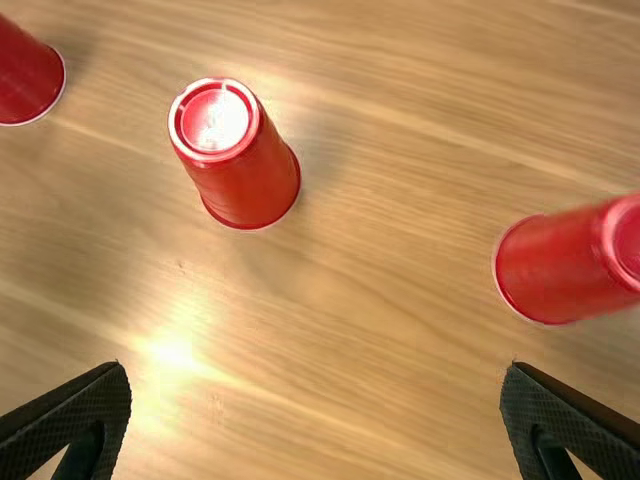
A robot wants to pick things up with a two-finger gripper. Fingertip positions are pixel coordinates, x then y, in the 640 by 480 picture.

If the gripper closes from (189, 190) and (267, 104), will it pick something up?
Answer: Yes

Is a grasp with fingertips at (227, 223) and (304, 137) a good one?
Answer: No

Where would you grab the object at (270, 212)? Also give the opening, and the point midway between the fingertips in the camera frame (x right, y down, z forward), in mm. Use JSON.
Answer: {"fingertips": [[178, 183], [283, 119]], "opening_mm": 88, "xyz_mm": [-58, -64, 275]}

